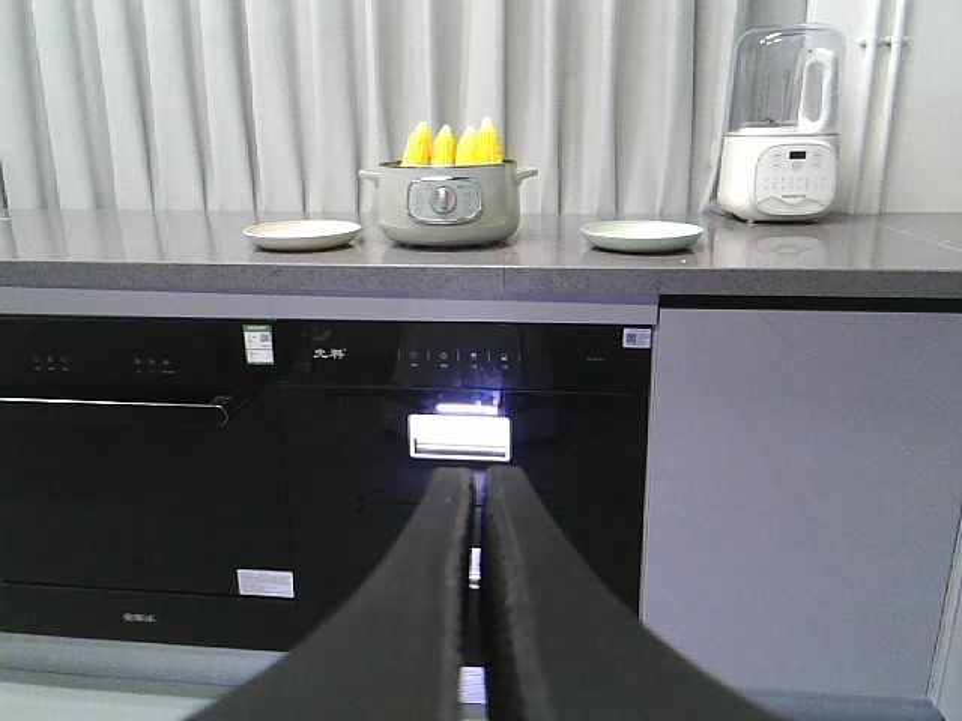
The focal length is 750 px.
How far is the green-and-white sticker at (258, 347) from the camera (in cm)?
120.7
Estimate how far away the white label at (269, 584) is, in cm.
136.4
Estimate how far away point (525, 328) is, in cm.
113.1
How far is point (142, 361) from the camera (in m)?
1.216
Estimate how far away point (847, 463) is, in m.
1.130
